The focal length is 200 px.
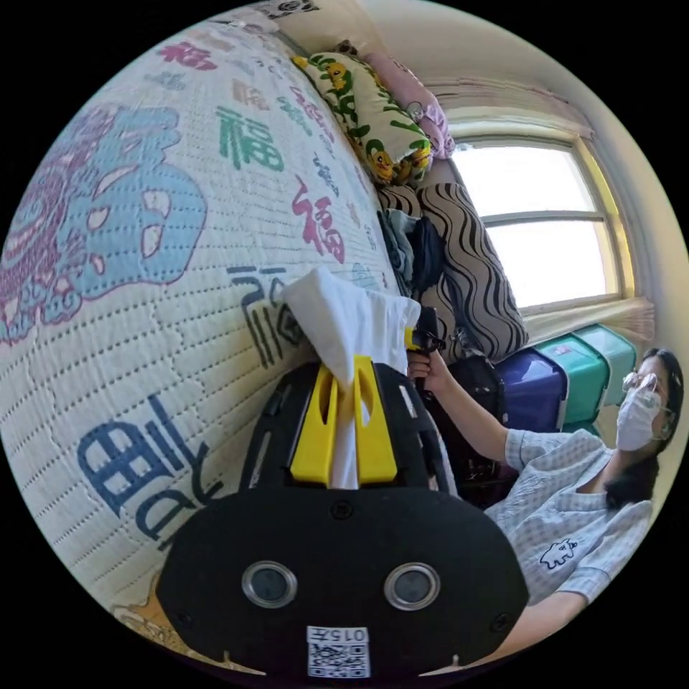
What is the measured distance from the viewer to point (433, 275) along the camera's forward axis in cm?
92.1

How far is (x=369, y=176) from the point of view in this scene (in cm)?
85.8

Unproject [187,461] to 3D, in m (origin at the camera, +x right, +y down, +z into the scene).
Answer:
(-0.084, 0.057, 0.076)

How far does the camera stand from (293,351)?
0.167 m

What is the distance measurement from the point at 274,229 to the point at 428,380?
412 mm

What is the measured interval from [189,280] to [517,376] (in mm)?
1204

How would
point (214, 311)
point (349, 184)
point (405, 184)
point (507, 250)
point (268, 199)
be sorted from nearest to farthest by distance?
point (214, 311), point (268, 199), point (349, 184), point (405, 184), point (507, 250)

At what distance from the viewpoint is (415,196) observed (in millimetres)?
931

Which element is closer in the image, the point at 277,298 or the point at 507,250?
the point at 277,298

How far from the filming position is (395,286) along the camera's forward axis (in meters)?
0.667

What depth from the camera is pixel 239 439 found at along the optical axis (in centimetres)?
10.9

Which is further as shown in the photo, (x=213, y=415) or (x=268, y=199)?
(x=268, y=199)

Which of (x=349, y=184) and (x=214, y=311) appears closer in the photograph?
(x=214, y=311)

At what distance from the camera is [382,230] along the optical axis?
76.0 centimetres

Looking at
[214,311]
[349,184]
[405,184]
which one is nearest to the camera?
[214,311]

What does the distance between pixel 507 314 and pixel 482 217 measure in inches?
37.17

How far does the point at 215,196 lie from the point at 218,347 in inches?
4.54

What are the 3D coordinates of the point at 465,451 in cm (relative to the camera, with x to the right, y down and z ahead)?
(60.3, 50.7, 85.6)

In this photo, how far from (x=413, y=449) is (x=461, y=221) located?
4.305 ft

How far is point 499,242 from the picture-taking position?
124.0 centimetres

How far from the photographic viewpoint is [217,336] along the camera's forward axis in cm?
10.6

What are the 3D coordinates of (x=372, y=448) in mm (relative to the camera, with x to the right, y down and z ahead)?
(9, 36, 69)

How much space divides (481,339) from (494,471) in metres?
0.744
